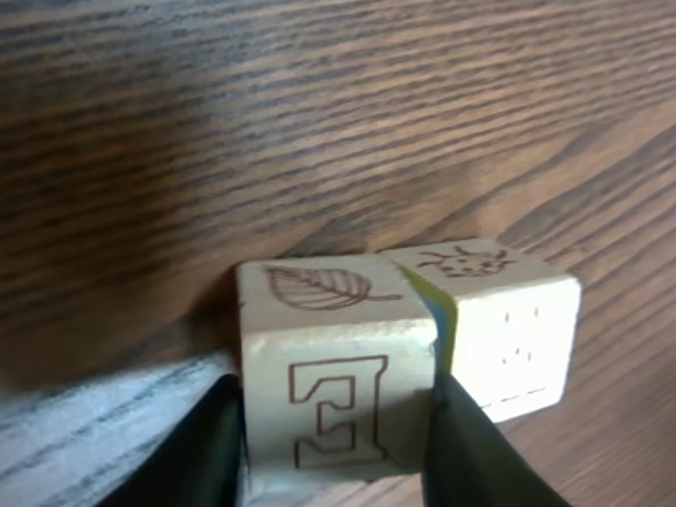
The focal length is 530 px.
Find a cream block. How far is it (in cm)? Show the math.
Position in the image: (338, 329)
Edge pixels: (244, 378), (433, 365)
Apparent size = √((433 − 244)² + (378 − 365)²) = 189 px
True size ≈ 3.0 cm
Depth = focal length × true size ÷ apparent size = 530 × 3.0 ÷ 189 = 8.4 cm
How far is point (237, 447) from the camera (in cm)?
8.6
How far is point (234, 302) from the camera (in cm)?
10.6
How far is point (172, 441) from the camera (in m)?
0.069
